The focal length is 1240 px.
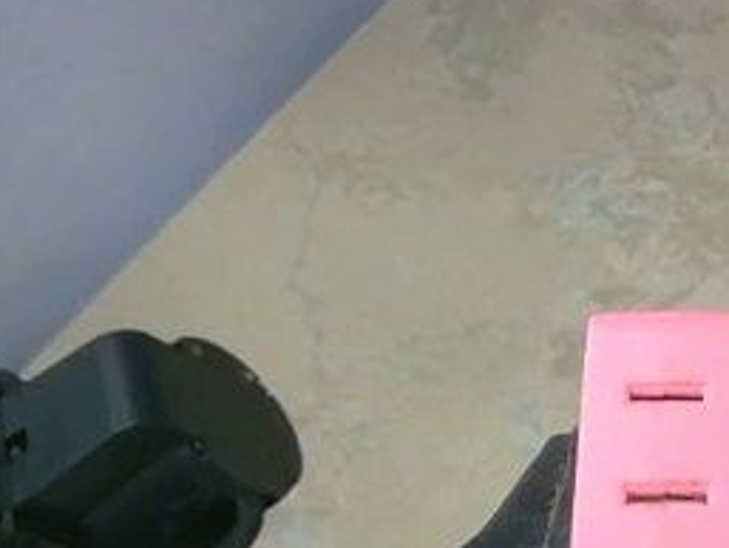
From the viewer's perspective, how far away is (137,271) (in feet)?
2.484

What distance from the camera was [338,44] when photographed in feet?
2.564

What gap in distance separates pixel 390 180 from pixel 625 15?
0.155 metres

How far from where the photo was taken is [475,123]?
0.667m

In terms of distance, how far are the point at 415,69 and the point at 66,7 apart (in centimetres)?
18.3

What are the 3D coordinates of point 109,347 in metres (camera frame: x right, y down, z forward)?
(-0.065, 0.020, 0.362)

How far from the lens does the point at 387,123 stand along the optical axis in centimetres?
70.4

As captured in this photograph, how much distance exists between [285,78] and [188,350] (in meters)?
0.428

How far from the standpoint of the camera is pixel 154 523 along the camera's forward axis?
36.4 cm

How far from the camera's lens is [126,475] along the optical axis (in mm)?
352

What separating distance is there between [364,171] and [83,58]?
16.2 cm

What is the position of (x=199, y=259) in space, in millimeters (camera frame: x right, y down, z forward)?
(-86, -9, 733)

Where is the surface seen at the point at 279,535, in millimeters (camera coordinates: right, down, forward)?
(-36, 122, 610)

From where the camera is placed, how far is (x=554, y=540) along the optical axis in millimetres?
101

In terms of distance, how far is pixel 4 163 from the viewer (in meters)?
0.734

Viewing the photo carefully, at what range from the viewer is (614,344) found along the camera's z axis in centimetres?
12.7
